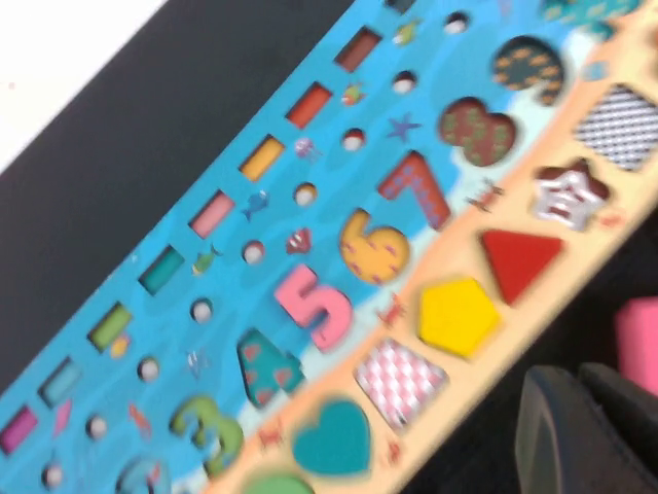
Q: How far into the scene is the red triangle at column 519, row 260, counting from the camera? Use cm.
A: 27.8 cm, roughly.
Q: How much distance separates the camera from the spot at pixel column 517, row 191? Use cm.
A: It's roughly 28.7 cm from the lens.
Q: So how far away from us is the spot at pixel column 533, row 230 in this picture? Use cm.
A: Estimated at 28.1 cm.
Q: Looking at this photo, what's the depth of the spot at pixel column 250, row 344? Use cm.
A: Somewhere near 29.7 cm.
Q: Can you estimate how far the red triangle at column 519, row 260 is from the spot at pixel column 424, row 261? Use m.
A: The distance is about 0.042 m.
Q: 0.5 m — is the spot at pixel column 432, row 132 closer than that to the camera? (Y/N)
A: Y.
